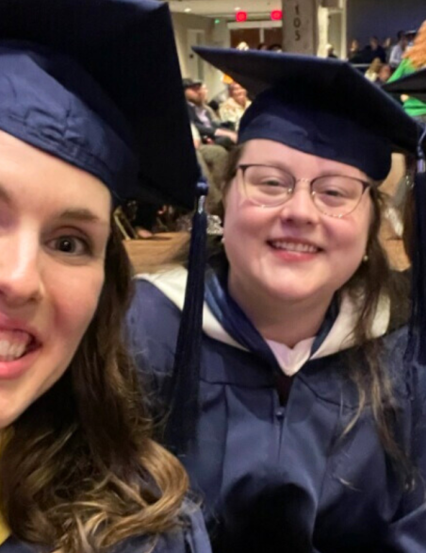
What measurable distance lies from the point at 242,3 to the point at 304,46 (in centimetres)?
789

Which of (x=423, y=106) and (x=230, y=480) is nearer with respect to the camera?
(x=230, y=480)

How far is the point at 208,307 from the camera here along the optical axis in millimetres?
1502

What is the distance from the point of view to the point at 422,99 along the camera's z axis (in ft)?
6.21

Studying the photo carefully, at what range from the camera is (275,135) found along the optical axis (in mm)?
1462

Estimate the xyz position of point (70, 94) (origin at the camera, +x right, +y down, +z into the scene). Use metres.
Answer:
(-0.16, -0.21, 1.00)

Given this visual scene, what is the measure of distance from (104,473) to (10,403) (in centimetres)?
24

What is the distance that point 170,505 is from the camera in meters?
1.10

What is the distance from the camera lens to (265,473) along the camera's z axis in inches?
56.9

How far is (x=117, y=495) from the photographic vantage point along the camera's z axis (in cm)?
112

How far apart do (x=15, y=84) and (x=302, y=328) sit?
2.36 ft

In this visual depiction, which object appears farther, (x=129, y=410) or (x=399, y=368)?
(x=399, y=368)

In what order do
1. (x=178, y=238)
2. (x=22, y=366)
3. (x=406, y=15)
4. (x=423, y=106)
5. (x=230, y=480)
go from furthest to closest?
1. (x=406, y=15)
2. (x=423, y=106)
3. (x=178, y=238)
4. (x=230, y=480)
5. (x=22, y=366)

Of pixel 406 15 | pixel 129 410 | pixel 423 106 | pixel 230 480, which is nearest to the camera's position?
pixel 129 410

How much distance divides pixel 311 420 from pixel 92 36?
0.77m

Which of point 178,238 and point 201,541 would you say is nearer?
point 201,541

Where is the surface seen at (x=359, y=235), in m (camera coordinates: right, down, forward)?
(0.25, -0.07, 1.46)

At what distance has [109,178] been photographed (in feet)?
3.36

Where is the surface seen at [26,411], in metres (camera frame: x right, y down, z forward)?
(-0.24, 0.18, 1.14)

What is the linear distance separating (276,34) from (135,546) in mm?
23788

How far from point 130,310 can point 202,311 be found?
0.21m

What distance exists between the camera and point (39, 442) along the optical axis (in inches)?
43.8

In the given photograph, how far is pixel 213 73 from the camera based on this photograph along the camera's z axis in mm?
21997
